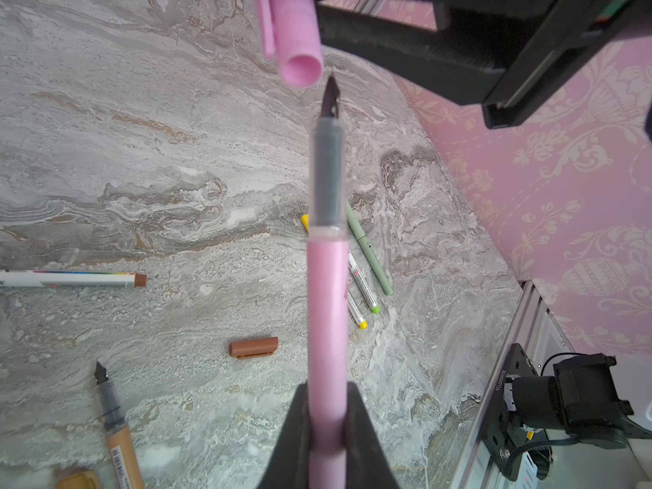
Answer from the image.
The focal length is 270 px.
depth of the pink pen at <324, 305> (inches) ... 2.9
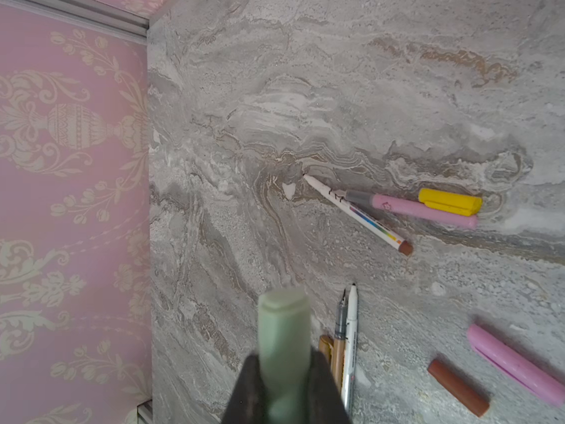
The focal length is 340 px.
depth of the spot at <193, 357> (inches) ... 21.5
